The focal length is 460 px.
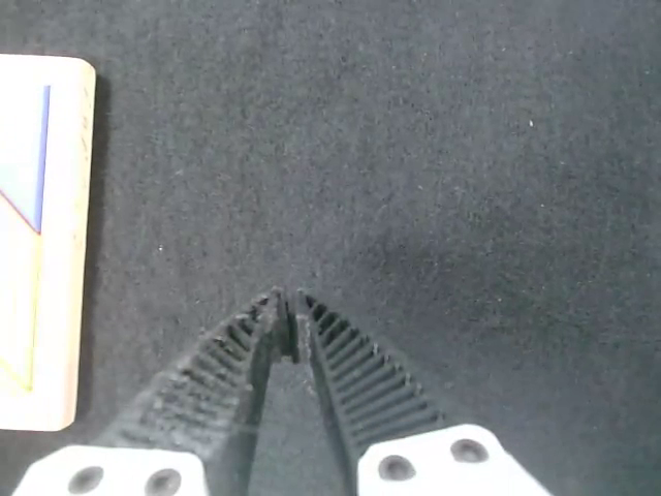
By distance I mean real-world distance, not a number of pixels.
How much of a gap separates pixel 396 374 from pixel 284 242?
0.247 ft

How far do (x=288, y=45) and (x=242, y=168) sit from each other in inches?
1.82

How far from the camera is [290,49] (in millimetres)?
163

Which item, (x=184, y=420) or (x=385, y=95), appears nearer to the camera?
(x=184, y=420)

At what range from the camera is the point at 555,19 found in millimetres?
166

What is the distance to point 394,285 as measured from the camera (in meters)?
0.158

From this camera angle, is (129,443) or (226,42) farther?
(226,42)

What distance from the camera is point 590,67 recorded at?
16.5 centimetres

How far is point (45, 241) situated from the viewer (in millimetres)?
150

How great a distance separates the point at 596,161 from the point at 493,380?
84mm

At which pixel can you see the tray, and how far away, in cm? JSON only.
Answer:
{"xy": [62, 237], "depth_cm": 15.1}

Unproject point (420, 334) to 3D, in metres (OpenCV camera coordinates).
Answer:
(0.027, 0.029, 0.157)

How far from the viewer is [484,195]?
0.529 ft

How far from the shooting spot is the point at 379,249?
15.9 centimetres

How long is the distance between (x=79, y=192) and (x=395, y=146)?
106 mm

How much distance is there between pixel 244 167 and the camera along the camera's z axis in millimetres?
160

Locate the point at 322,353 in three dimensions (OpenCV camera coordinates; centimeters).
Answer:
(-0.4, 2.3, 10.3)
